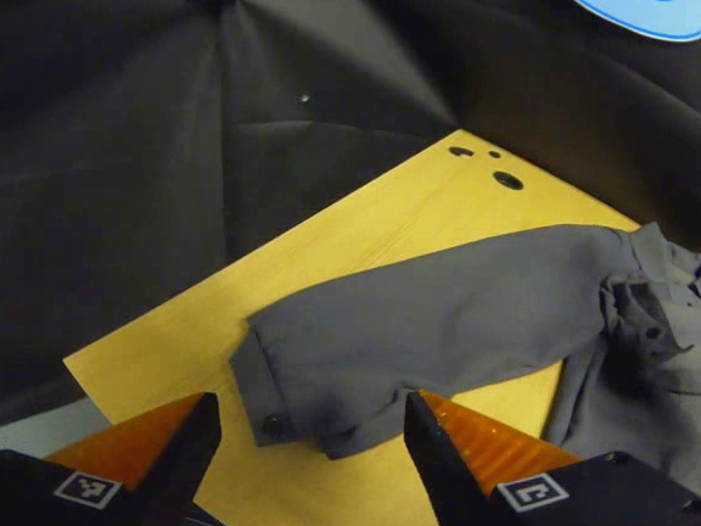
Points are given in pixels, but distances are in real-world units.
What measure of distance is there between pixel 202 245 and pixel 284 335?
21.44 inches

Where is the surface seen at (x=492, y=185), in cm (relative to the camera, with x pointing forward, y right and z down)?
(57.0, 22.4, -13.2)

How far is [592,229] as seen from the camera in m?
0.51

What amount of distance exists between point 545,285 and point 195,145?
59.1 centimetres

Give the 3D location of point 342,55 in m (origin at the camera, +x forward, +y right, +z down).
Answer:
(0.620, -0.007, -0.428)

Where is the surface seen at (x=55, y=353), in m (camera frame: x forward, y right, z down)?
(0.647, -0.626, 0.245)

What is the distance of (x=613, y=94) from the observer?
456mm

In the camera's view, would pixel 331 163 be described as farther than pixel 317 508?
Yes

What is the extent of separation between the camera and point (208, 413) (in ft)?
0.45

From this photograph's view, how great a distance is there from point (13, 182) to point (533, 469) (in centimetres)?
68.4

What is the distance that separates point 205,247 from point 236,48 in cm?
44.1

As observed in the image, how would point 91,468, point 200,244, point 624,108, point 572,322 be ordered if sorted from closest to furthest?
point 91,468
point 572,322
point 624,108
point 200,244

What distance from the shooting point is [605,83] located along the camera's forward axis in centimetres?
45.1

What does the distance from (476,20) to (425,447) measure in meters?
0.67

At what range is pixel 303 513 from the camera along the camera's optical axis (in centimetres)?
18.3

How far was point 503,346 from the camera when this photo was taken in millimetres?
313

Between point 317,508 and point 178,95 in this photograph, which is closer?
point 317,508

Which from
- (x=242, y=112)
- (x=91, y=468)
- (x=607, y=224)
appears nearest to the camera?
(x=91, y=468)

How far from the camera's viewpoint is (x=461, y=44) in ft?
1.83

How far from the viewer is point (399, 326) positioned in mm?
307

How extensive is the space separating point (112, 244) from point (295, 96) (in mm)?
463

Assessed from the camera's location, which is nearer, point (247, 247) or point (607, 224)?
point (607, 224)

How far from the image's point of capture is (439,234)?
0.44m
